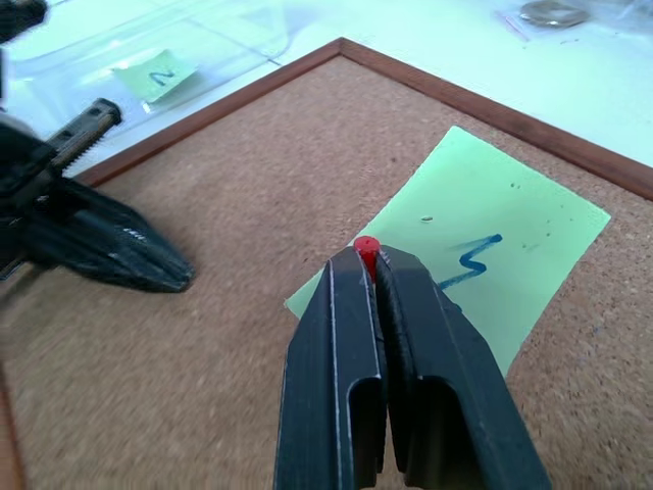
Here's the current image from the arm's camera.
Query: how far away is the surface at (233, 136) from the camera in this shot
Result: 25.5 centimeters.
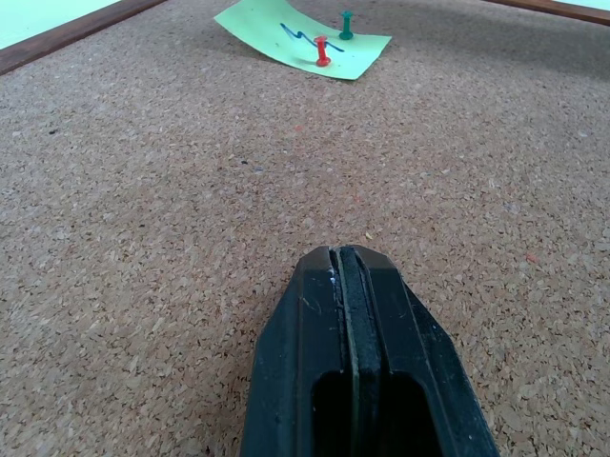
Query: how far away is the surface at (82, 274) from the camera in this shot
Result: 10.4 centimeters.
